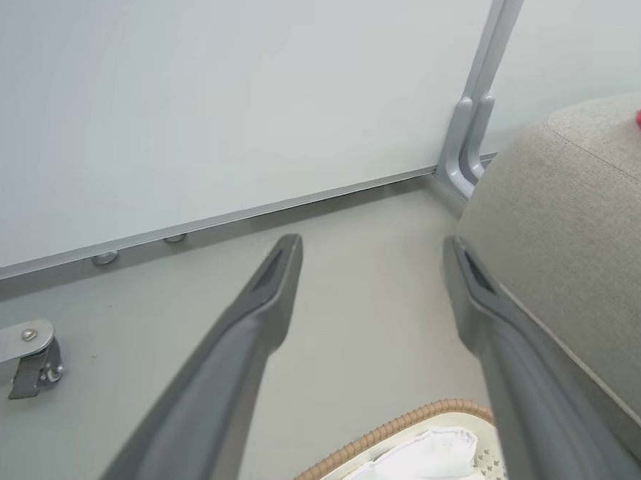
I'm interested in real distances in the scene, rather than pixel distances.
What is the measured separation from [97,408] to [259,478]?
0.707 feet

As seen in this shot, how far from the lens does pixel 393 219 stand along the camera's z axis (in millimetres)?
736

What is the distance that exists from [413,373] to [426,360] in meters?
0.031

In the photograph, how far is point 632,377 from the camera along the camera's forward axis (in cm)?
34.3

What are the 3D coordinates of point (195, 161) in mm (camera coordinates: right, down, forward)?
(-172, -110, 512)

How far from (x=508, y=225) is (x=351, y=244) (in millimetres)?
305

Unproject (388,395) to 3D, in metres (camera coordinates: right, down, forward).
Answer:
(0.095, 0.213, 0.480)

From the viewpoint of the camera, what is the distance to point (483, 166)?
0.849 metres

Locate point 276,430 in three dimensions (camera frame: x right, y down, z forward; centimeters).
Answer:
(-5.3, 23.5, 44.7)

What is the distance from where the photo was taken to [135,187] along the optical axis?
0.500 m

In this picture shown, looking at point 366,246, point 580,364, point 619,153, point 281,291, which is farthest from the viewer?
point 366,246

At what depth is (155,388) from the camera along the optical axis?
1.561 feet

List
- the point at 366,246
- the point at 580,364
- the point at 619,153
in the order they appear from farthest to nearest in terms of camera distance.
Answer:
1. the point at 366,246
2. the point at 580,364
3. the point at 619,153

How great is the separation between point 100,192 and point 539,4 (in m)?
0.784

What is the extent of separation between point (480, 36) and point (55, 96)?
0.626m

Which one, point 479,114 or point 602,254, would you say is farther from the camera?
point 479,114

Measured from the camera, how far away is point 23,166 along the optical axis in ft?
1.388

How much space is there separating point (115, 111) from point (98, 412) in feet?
1.181

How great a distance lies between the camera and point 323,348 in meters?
0.526

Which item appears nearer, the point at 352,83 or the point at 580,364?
the point at 580,364

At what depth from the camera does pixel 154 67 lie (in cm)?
40.9

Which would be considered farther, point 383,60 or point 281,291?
point 383,60

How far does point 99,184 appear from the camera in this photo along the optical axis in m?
0.476
